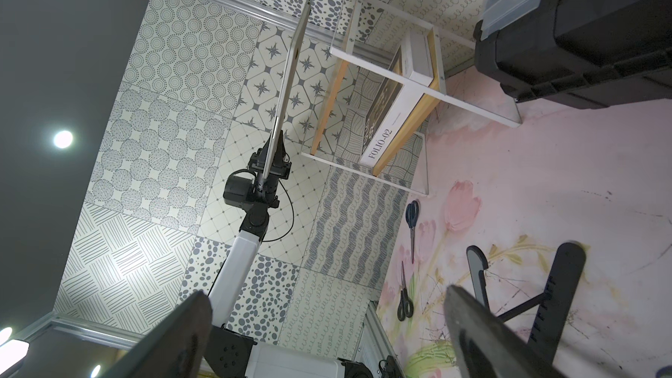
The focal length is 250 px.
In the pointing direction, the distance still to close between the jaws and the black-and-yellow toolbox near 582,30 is 175 millimetres.
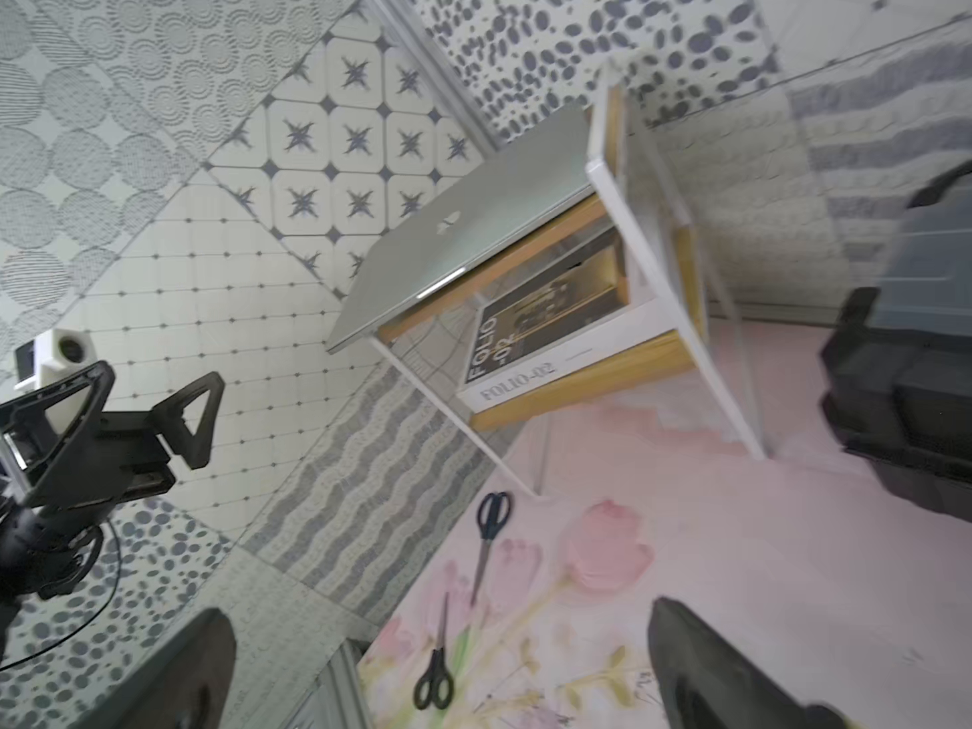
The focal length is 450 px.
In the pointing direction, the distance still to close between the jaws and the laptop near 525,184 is 369 millimetres.
